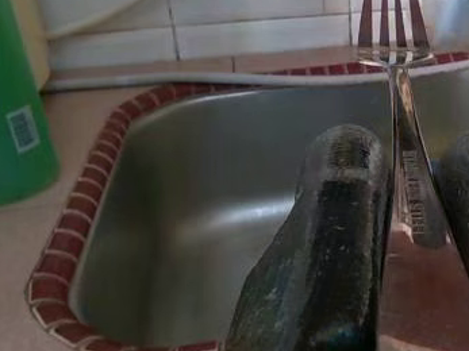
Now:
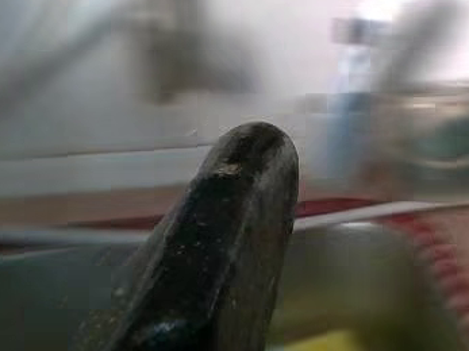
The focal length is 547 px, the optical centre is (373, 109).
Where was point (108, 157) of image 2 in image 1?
[267, 23]
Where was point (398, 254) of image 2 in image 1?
out of view
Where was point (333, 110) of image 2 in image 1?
out of view
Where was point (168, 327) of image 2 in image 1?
on the gripper
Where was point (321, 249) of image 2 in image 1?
[453, 90]
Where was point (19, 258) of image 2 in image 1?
[223, 98]
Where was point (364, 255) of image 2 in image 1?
out of view
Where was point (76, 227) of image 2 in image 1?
[263, 74]
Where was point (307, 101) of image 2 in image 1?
out of view
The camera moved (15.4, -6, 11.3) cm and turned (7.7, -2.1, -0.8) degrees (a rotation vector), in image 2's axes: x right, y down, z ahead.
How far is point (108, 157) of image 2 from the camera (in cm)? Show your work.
In image 1: (267, 23)
Lens distortion: small
Without the rotation = (267, 23) rotated by (-7.7, 2.1, 0.8) degrees = (290, 96)
Parallax in x = 290 - 108 = 182 px
Pixels from centre = 290 - 373 = -83 px
Depth = (focal length * move right - pixels from centre * move ahead) / parallax = (547 * 15.4 - (-83) * 11.3) / 182 = (8423.8 - (-937.9)) / 182 = 9361.7 / 182 = 51.4 cm
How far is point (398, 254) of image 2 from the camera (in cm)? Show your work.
In image 1: out of view, so can't triangulate
Depth by eye ≈ 44.2 cm
